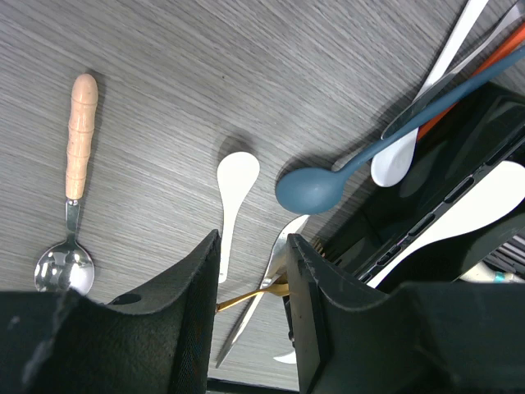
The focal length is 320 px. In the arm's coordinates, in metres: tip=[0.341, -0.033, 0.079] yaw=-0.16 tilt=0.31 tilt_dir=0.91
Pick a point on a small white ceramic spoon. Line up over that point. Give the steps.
Small white ceramic spoon: at (238, 170)
Spot straight below the gripper: (242, 175)
Offset right in the image ≈ -0.003 m
Offset up in the image ≈ 0.005 m
Image right, in the arm's axes = (cos(yaw), sin(yaw)) = (cos(-0.16), sin(-0.16)) = (0.987, -0.159)
Image up, in the arm's axes = (-sin(yaw), cos(yaw)) = (0.159, 0.987)
Move = offset right × image right + offset up × image up = -0.003 × (0.987, -0.159) + 0.005 × (0.159, 0.987) = (-0.002, 0.005) m
Target = tip + move = (0.341, -0.033) + (-0.002, 0.005) = (0.339, -0.028) m
Length of the move = √((-0.002)² + 0.005²) = 0.005 m
Lined up to begin with (within 0.02 m)? 0.005 < 0.02, so yes
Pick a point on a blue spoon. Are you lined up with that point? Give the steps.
Blue spoon: at (307, 190)
Spot straight below the gripper: (242, 175)
Offset right in the image ≈ 0.041 m
Offset up in the image ≈ -0.013 m
Image right, in the arm's axes = (cos(yaw), sin(yaw)) = (cos(-0.16), sin(-0.16)) = (0.987, -0.159)
Image up, in the arm's axes = (-sin(yaw), cos(yaw)) = (0.159, 0.987)
Move = offset right × image right + offset up × image up = 0.041 × (0.987, -0.159) + (-0.013) × (0.159, 0.987) = (0.038, -0.019) m
Target = tip + move = (0.341, -0.033) + (0.038, -0.019) = (0.379, -0.052) m
Length of the move = √(0.038² + (-0.019)²) = 0.042 m
Lined up (within 0.02 m)? 0.042 ≥ 0.02, so no
